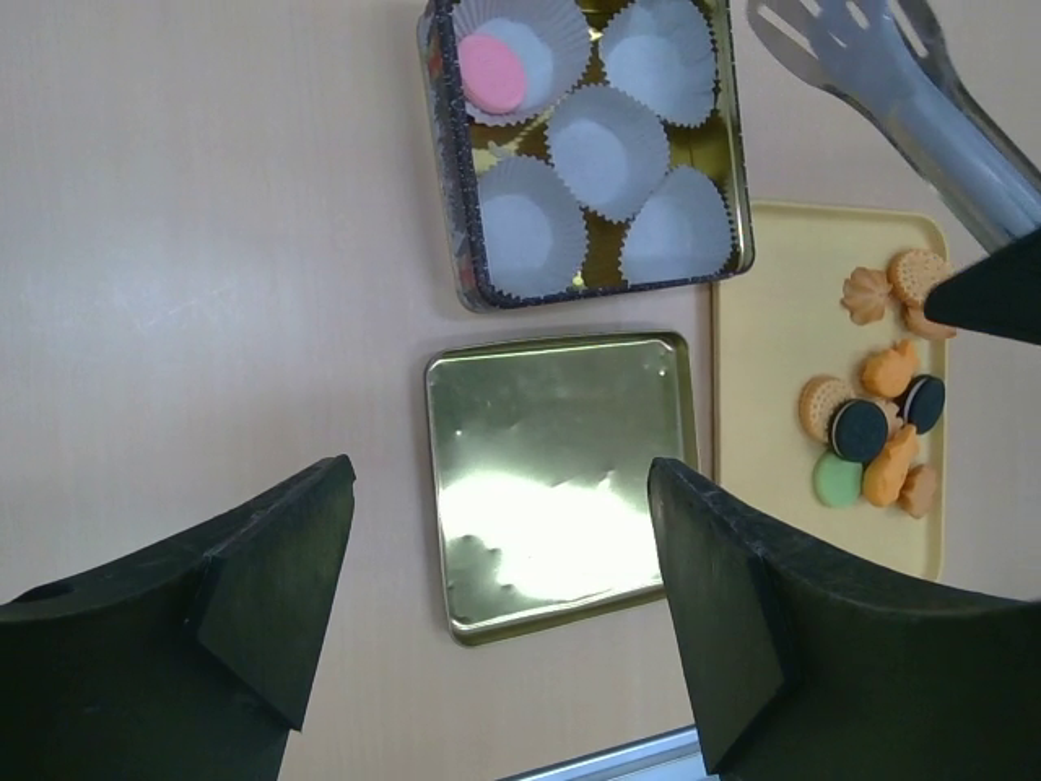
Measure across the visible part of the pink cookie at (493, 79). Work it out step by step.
True span ≈ 4.3 cm
Edge pixels: (487, 37), (499, 114)
Apparent span = sqrt((499 - 487)^2 + (114 - 37)^2) = 78 px
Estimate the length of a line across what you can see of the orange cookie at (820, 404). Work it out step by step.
True span ≈ 4.4 cm
Edge pixels: (805, 430), (837, 378)
Apparent span = sqrt((837 - 805)^2 + (430 - 378)^2) = 61 px
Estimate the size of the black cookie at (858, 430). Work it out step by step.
True span ≈ 4.4 cm
Edge pixels: (858, 401), (858, 462)
Apparent span = 462 - 401 = 61 px
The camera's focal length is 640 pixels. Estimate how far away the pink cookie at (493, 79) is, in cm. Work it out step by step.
Depth = focal length * true span / apparent span = 640 * 4.3 / 78 = 35.3 cm
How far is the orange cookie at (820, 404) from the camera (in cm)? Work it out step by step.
Depth = focal length * true span / apparent span = 640 * 4.4 / 61 = 46.2 cm
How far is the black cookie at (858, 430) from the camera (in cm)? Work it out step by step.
Depth = focal length * true span / apparent span = 640 * 4.4 / 61 = 46.2 cm
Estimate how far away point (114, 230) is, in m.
0.303
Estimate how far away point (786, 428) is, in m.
0.456
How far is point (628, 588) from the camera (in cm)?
41.8
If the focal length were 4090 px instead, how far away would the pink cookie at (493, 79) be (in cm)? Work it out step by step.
Depth = focal length * true span / apparent span = 4090 * 4.3 / 78 = 225.5 cm
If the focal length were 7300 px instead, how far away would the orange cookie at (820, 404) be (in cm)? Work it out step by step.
Depth = focal length * true span / apparent span = 7300 * 4.4 / 61 = 526.6 cm
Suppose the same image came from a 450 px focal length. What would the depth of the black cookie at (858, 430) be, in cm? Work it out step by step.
Depth = focal length * true span / apparent span = 450 * 4.4 / 61 = 32.5 cm
